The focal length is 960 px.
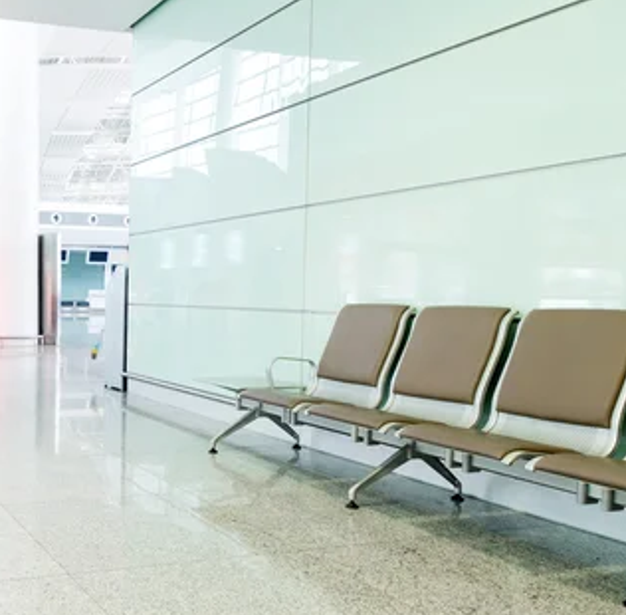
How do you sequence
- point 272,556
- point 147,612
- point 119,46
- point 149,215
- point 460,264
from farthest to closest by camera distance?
1. point 119,46
2. point 149,215
3. point 460,264
4. point 272,556
5. point 147,612

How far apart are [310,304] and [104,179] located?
39.7m

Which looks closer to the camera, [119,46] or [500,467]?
[500,467]

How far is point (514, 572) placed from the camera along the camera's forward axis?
3323 mm

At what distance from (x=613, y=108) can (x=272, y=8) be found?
11.8ft

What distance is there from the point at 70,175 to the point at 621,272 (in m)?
40.8

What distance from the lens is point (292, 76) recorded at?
657cm

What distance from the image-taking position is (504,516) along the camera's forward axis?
4.25 meters

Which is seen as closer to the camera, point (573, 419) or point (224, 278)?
point (573, 419)

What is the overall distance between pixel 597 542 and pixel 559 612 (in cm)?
101

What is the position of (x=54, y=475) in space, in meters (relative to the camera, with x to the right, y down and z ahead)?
(-1.33, 0.86, 4.98)

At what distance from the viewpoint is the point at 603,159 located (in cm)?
397

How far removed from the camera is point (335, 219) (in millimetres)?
5954

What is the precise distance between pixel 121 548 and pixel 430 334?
73.5 inches

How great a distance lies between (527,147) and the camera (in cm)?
438

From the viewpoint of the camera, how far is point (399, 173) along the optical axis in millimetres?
5321

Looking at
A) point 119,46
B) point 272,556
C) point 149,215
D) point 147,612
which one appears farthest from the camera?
point 119,46

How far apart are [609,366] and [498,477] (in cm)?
110

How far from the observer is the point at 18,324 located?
15393 millimetres

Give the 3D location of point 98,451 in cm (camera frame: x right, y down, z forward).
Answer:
(-130, 87, 583)

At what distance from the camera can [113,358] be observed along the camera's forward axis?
10028 mm

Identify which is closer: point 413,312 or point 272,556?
point 272,556

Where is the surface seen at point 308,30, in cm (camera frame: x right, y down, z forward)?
(-3, -184, 639)
